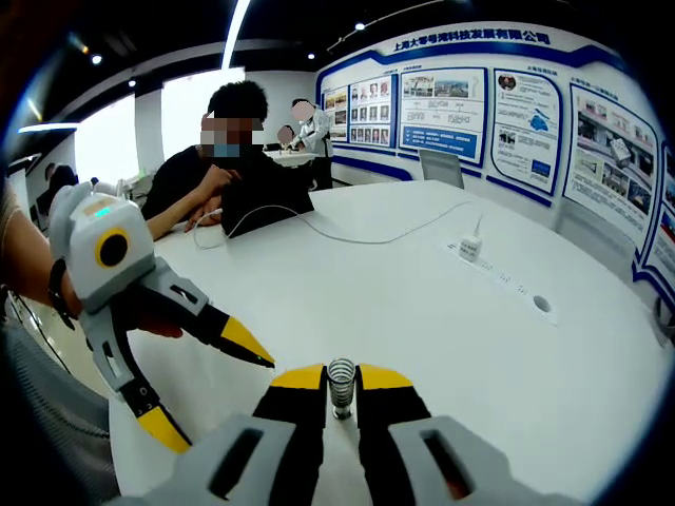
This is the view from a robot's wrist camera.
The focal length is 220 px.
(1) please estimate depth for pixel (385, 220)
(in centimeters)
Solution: It's about 50.4 centimeters away.
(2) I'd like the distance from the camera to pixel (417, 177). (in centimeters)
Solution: I'd estimate 248.1 centimeters.
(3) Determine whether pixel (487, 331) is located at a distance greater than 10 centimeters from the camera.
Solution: yes
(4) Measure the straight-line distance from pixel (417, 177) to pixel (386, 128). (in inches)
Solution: The distance is about 33.6 inches.
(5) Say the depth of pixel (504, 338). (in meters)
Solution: Depth: 0.207 meters.
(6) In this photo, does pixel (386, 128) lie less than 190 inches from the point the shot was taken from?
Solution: yes
